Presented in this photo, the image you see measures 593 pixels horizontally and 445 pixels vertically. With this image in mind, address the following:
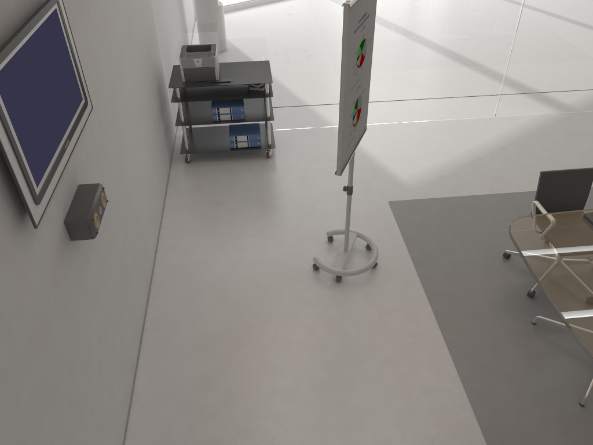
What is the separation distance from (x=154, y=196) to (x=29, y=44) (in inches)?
98.9

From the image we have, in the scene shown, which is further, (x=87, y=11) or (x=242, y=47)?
(x=242, y=47)

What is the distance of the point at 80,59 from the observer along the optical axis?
273 cm

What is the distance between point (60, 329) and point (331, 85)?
4207 millimetres

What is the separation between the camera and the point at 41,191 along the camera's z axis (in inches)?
78.2

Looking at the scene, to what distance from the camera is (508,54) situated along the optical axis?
5.64 m

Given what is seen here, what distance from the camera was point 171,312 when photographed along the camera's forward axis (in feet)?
12.4

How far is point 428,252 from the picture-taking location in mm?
4256

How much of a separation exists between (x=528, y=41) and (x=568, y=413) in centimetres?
407

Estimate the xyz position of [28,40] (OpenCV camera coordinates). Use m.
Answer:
(-1.03, -0.70, 1.97)

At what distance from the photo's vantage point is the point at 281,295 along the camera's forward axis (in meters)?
3.90

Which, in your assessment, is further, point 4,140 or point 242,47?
point 242,47

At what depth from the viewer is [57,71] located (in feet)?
7.35

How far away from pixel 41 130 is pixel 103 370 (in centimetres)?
136

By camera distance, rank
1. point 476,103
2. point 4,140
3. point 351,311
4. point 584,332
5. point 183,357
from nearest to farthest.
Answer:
point 4,140
point 584,332
point 183,357
point 351,311
point 476,103

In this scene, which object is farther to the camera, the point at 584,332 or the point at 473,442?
the point at 473,442

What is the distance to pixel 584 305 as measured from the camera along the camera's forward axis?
2.83 m

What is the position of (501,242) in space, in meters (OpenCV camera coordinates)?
(1.73, 0.17, 4.34)

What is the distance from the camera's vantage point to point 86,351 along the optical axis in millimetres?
2508

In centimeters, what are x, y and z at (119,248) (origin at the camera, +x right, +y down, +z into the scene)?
(-111, 17, 322)

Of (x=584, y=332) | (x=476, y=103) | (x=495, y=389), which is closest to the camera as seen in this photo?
(x=584, y=332)

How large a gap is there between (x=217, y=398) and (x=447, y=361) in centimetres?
152

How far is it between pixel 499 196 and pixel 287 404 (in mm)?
2927
